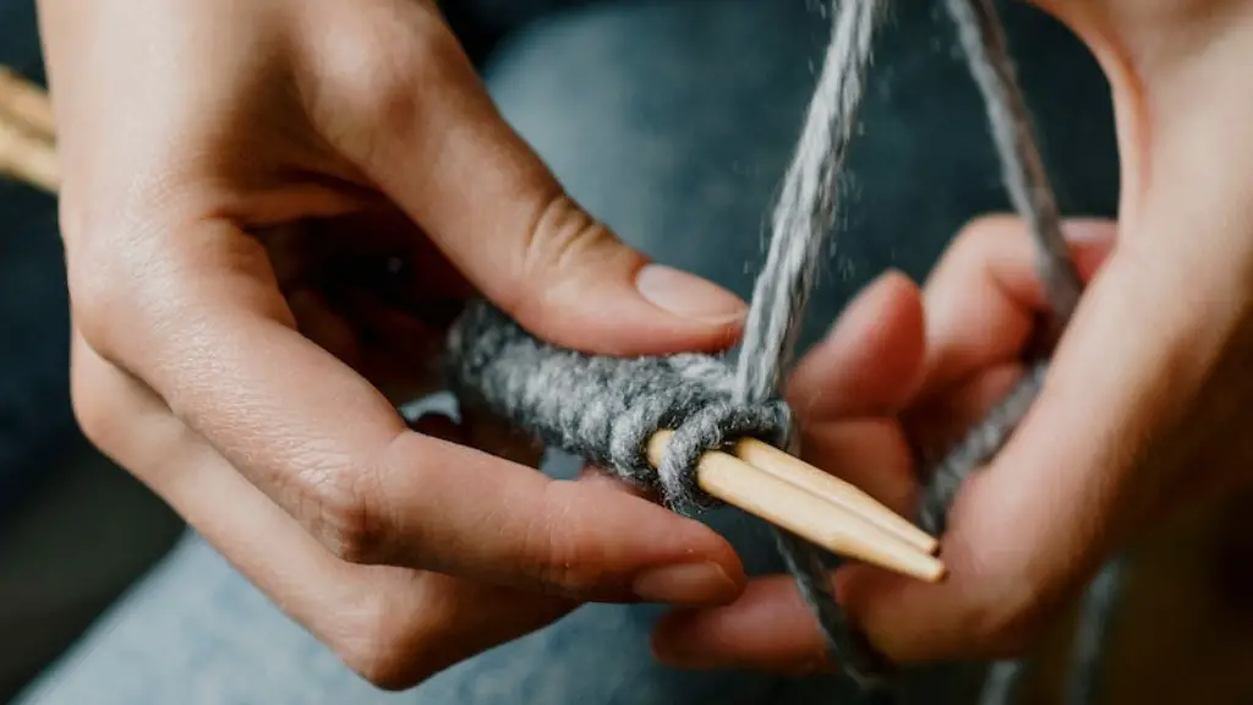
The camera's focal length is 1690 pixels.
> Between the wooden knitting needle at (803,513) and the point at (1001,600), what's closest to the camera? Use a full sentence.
Of the wooden knitting needle at (803,513) and the point at (1001,600), the lower depth value goes to the wooden knitting needle at (803,513).
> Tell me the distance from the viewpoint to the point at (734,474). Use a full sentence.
The camera's distance to the point at (734,474) comes out to 28.8 cm.
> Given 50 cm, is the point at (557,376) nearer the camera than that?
Yes
